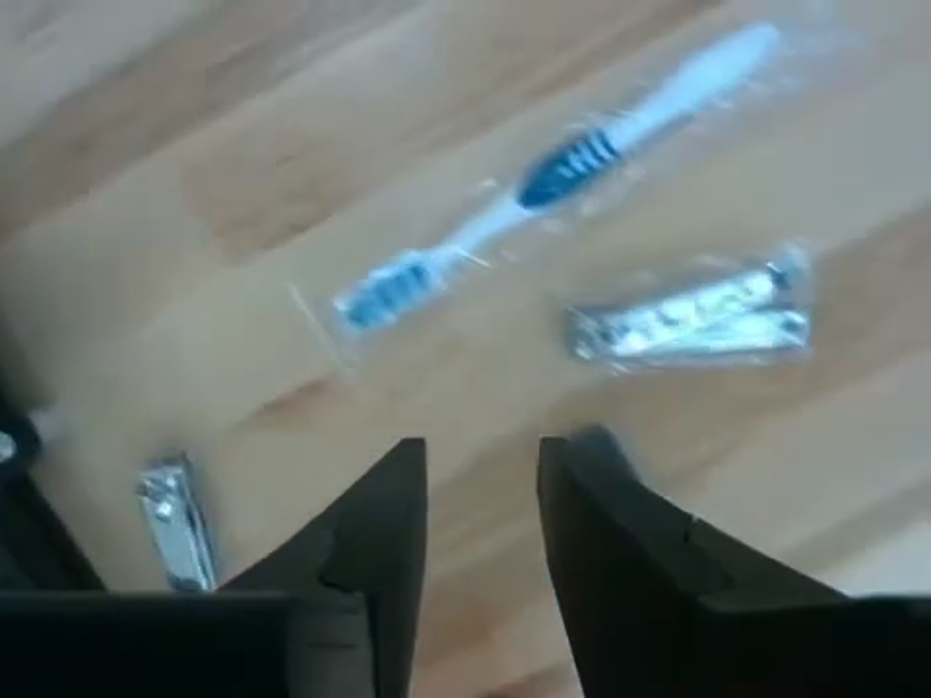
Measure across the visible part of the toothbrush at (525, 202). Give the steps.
Actual size: about 16.6 cm
Edge pixels: (346, 323), (779, 33)
Apparent size = sqrt((779 - 346)^2 + (323 - 33)^2) = 521 px
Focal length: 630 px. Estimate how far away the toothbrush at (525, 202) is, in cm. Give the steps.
Distance = focal length * actual size / apparent size = 630 * 16.6 / 521 = 20.1 cm
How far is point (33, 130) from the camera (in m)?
0.199
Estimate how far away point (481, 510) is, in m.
0.224
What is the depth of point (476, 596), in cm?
23.0
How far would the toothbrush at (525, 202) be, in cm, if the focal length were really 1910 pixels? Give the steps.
Distance = focal length * actual size / apparent size = 1910 * 16.6 / 521 = 60.9 cm
